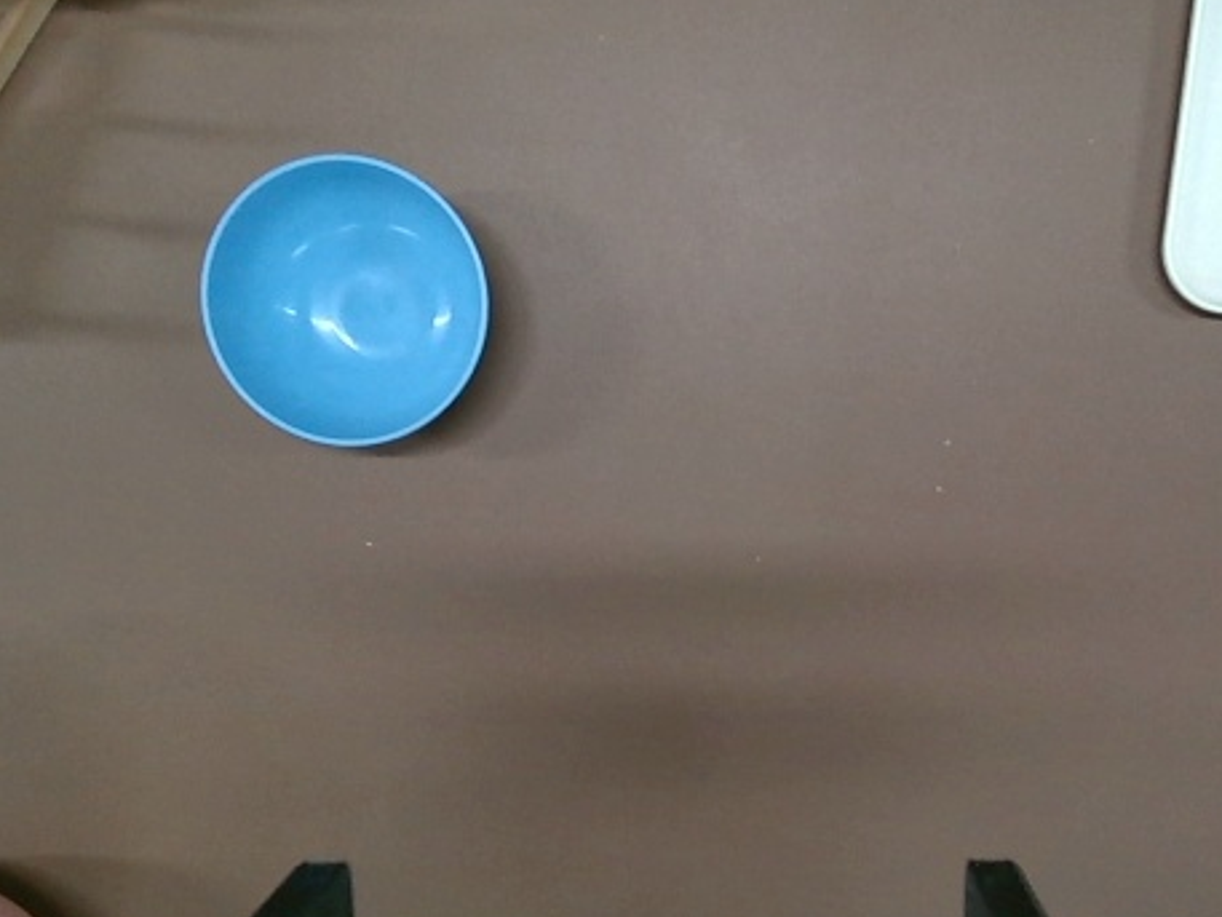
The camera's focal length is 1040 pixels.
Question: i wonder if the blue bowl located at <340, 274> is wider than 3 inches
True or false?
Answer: true

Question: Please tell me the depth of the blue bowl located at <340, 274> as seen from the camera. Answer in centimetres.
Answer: about 52.5 centimetres

